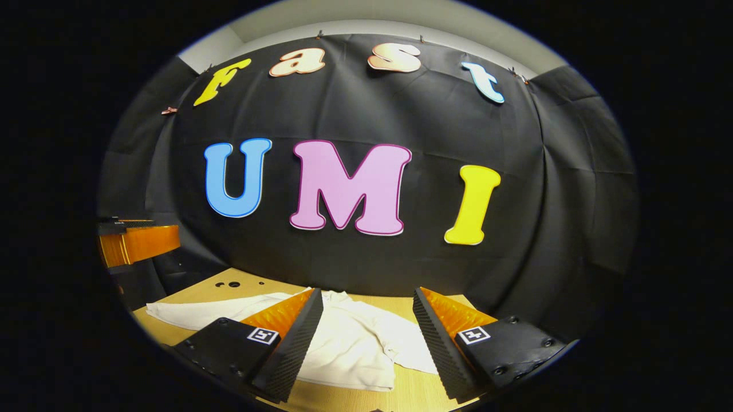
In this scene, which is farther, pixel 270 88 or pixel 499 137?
pixel 499 137

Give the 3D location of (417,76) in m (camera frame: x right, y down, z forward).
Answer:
(0.190, -0.579, 0.500)

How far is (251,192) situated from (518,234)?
1024 mm

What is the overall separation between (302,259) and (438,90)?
0.871 m

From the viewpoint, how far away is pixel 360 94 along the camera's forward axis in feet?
1.650

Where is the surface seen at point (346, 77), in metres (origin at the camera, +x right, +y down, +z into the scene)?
(-0.075, -0.546, 0.492)

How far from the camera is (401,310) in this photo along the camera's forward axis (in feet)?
1.881

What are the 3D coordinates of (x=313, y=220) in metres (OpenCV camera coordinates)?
(-0.163, 0.031, 0.540)

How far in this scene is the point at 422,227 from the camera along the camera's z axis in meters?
0.562

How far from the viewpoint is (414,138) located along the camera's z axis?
20.63 inches

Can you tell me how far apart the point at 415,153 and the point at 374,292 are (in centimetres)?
59.2

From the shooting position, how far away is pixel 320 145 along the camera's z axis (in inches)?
20.01

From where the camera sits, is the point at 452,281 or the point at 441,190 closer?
the point at 441,190

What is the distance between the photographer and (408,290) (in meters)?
0.649

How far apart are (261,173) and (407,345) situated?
0.740m

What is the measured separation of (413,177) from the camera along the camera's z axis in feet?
1.758

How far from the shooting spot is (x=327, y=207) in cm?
53.5

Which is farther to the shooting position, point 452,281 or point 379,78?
point 452,281

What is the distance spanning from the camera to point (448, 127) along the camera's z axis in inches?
20.58

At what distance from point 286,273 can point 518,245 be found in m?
0.971

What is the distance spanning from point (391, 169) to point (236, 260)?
753mm
